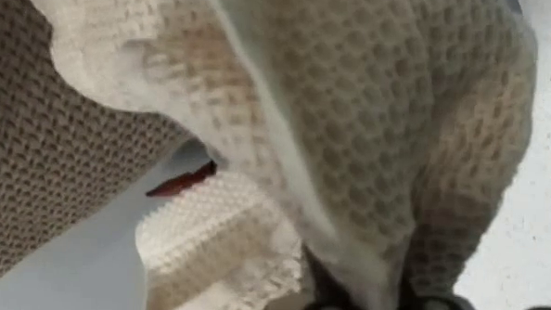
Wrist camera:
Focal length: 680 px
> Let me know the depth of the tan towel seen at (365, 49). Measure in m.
0.128 m
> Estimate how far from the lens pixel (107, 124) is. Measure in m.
0.232 m
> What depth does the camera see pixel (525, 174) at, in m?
0.369 m
